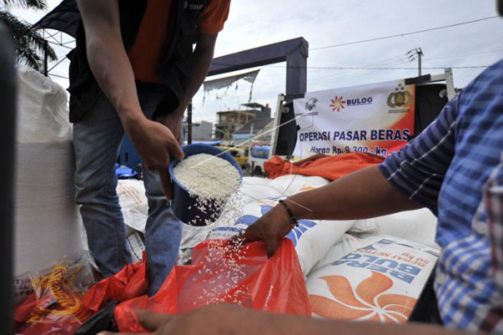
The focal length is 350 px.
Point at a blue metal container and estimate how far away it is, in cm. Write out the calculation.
Position in the image: (189, 200)
Opposite edges: (186, 223), (208, 145)
Span in pixels = √((208 − 186)² + (223 − 145)²) = 81 px
Physical span ≈ 20.5 cm
Depth = focal length × physical span / span in pixels = 350 × 20.5 / 81 = 88.6 cm
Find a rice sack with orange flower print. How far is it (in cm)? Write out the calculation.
Position in the image: (372, 281)
Opposite edges: (311, 302), (435, 261)
Span in pixels = √((435 − 311)² + (302 − 261)²) = 131 px
Physical span ≈ 40.3 cm
Depth = focal length × physical span / span in pixels = 350 × 40.3 / 131 = 107.7 cm
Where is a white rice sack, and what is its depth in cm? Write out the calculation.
Position in the image: (43, 175)
Opposite edges: (37, 71), (43, 267)
Span in pixels = √((43 − 37)² + (267 − 71)²) = 196 px
Physical span ≈ 63.1 cm
Depth = focal length × physical span / span in pixels = 350 × 63.1 / 196 = 112.7 cm
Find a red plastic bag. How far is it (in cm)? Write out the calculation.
Position in the image: (119, 286)
Opposite edges: (84, 305), (146, 271)
Span in pixels = √((146 − 84)² + (305 − 271)²) = 71 px
Physical span ≈ 19.7 cm
Depth = focal length × physical span / span in pixels = 350 × 19.7 / 71 = 97.1 cm
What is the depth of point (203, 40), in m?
1.189
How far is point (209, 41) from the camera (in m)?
1.186
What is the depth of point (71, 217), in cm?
120.1
